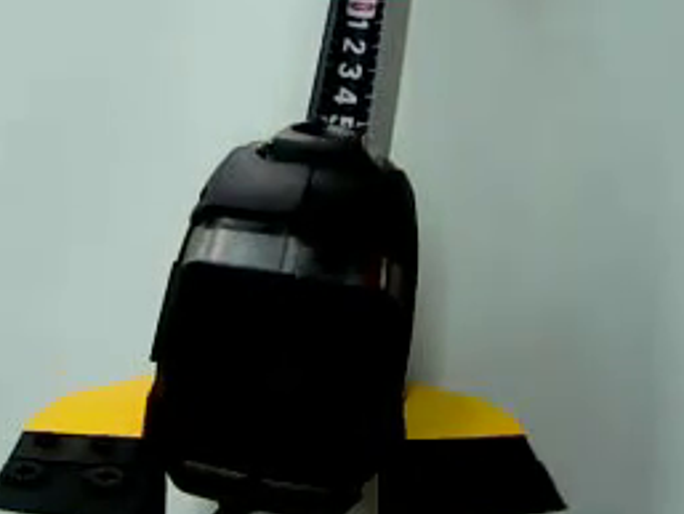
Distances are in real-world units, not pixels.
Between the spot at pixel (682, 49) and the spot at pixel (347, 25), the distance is 16 centimetres.
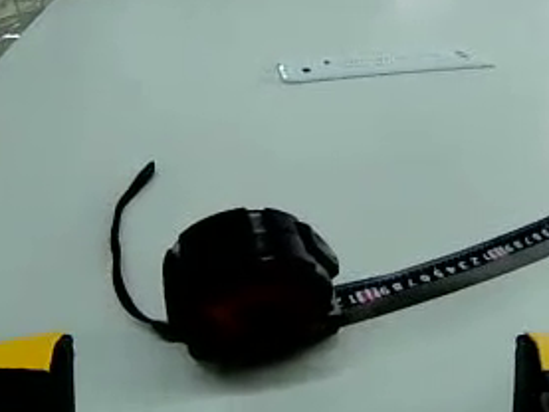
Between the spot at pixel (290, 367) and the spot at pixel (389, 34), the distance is 52 centimetres.
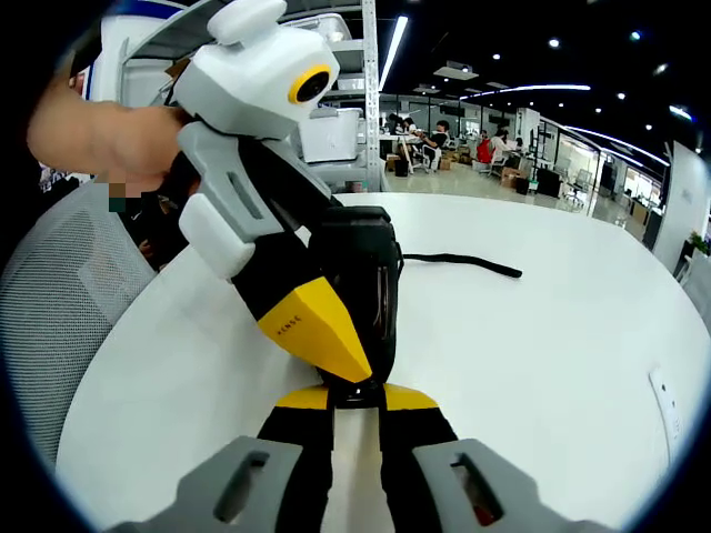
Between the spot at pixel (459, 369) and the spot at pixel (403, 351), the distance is 4 centimetres.
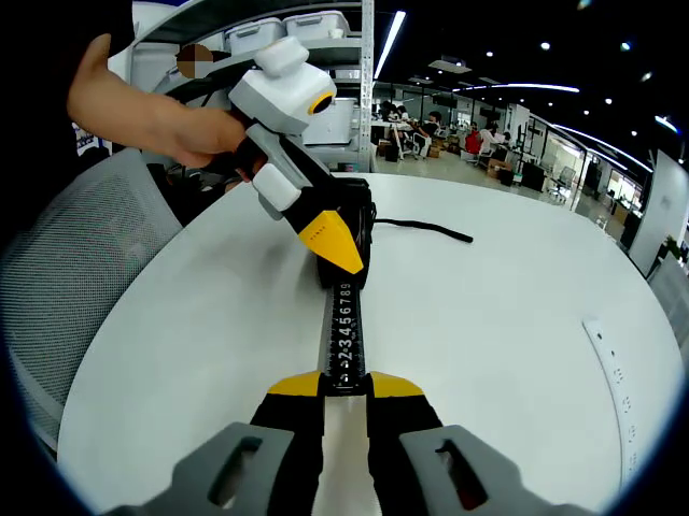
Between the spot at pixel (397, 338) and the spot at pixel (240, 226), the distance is 27 centimetres.
